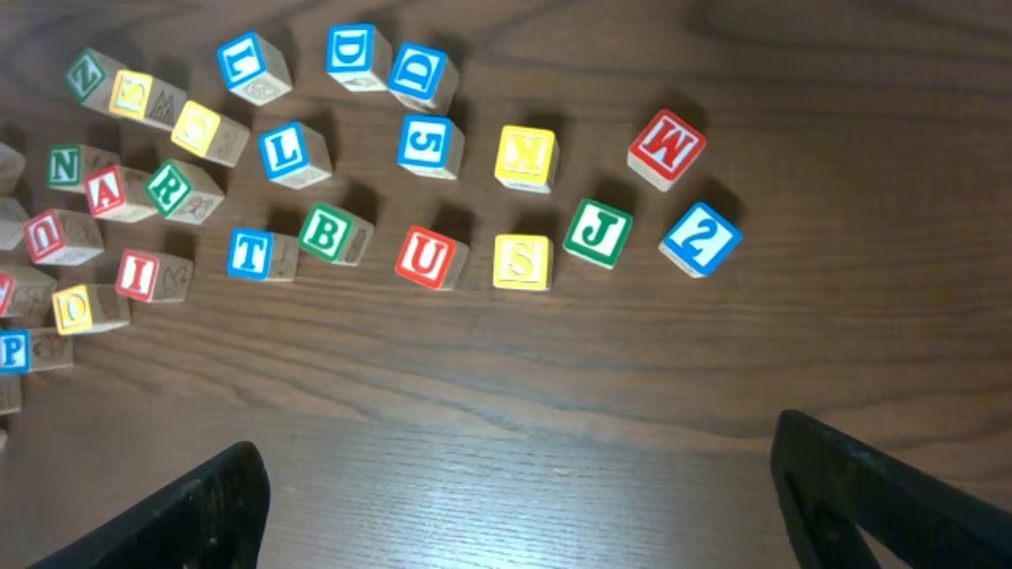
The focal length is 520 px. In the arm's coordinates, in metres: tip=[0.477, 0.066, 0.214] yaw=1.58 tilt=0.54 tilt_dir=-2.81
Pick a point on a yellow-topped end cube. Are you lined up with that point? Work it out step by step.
Yellow-topped end cube: at (528, 144)
Going straight down, the gripper lands at: (572, 369)
Error right in the picture ≈ -0.021 m
Error up in the picture ≈ 0.127 m
Picture right, in the arm's axes = (cos(yaw), sin(yaw)) = (cos(1.58), sin(1.58)) = (-0.009, 1.000)
Picture up, in the arm's axes = (-sin(yaw), cos(yaw)) = (-1.000, -0.009)
Move = error right × picture right + error up × picture up = -0.021 × (-0.009, 1.000) + 0.127 × (-1.000, -0.009) = (-0.127, -0.022) m
New position = tip + move = (0.477, 0.066) + (-0.127, -0.022) = (0.350, 0.044) m
Distance to move = √((-0.127)² + (-0.022)²) = 0.129 m
Lined up (within 0.02 m)? 0.129 ≥ 0.02, so no
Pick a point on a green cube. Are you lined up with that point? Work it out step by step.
Green cube: at (603, 223)
Going straight down, the gripper lands at: (572, 369)
Error right in the picture ≈ 0.020 m
Error up in the picture ≈ 0.082 m
Picture right, in the arm's axes = (cos(yaw), sin(yaw)) = (cos(1.58), sin(1.58)) = (-0.009, 1.000)
Picture up, in the arm's axes = (-sin(yaw), cos(yaw)) = (-1.000, -0.009)
Move = error right × picture right + error up × picture up = 0.020 × (-0.009, 1.000) + 0.082 × (-1.000, -0.009) = (-0.082, 0.019) m
New position = tip + move = (0.477, 0.066) + (-0.082, 0.019) = (0.395, 0.085) m
Distance to move = √((-0.082)² + 0.019²) = 0.084 m
Lined up (within 0.02 m)? 0.084 ≥ 0.02, so no
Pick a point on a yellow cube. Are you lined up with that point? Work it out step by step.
Yellow cube: at (522, 271)
Going straight down, the gripper lands at: (572, 369)
Error right in the picture ≈ -0.025 m
Error up in the picture ≈ 0.056 m
Picture right, in the arm's axes = (cos(yaw), sin(yaw)) = (cos(1.58), sin(1.58)) = (-0.009, 1.000)
Picture up, in the arm's axes = (-sin(yaw), cos(yaw)) = (-1.000, -0.009)
Move = error right × picture right + error up × picture up = -0.025 × (-0.009, 1.000) + 0.056 × (-1.000, -0.009) = (-0.056, -0.026) m
New position = tip + move = (0.477, 0.066) + (-0.056, -0.026) = (0.421, 0.040) m
Distance to move = √((-0.056)² + (-0.026)²) = 0.062 m
Lined up (within 0.02 m)? 0.062 ≥ 0.02, so no
